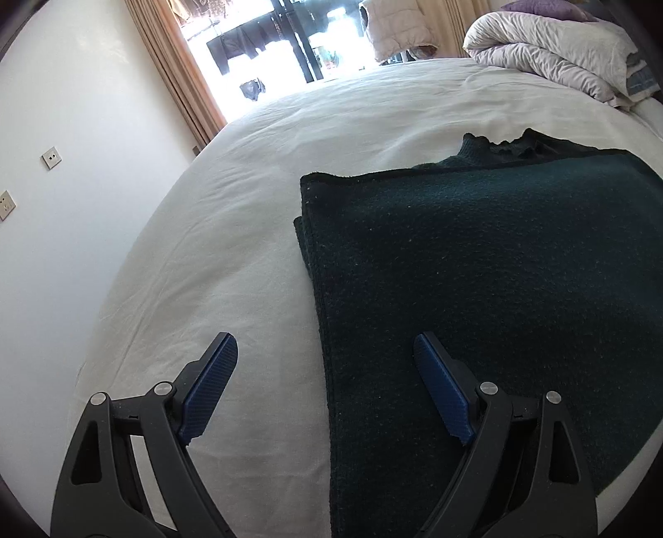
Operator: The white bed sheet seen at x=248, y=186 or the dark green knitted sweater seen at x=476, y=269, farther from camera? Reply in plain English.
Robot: The white bed sheet.
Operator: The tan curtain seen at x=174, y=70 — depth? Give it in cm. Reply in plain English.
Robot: About 125.2 centimeters from the camera.
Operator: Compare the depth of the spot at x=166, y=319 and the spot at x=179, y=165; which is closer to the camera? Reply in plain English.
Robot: It looks like the spot at x=166, y=319 is nearer.
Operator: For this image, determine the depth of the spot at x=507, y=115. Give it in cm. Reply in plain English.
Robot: 28.5 centimeters or so.
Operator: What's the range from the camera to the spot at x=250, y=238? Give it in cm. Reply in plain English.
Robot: It's about 24.1 centimeters away.
